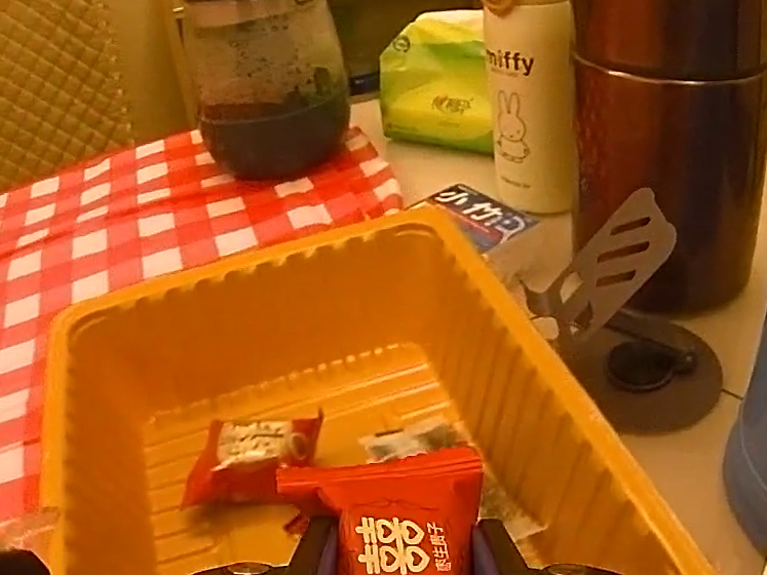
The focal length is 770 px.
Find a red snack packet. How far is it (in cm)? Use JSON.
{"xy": [238, 465], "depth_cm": 32.8}
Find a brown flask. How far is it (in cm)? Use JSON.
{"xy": [677, 20], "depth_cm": 32.1}
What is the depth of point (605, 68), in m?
0.36
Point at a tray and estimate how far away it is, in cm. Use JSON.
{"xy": [381, 326], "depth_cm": 41.3}
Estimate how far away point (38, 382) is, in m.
0.43
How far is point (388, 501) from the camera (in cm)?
14.0
